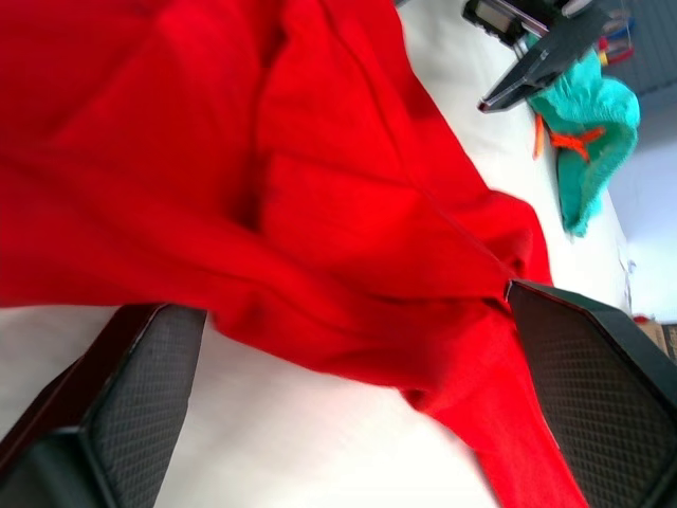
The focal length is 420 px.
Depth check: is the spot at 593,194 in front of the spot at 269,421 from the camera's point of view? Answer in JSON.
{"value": false}

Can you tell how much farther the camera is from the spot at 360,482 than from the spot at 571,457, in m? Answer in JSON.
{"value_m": 0.056}

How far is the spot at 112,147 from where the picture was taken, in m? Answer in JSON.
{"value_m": 0.088}

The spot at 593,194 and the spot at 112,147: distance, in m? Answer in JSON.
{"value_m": 0.436}

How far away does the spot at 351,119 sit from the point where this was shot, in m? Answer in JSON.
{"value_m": 0.142}

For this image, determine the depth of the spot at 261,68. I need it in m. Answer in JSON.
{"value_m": 0.121}

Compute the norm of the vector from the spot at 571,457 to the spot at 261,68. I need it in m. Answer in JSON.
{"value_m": 0.121}

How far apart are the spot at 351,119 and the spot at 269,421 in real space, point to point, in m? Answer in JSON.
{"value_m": 0.099}

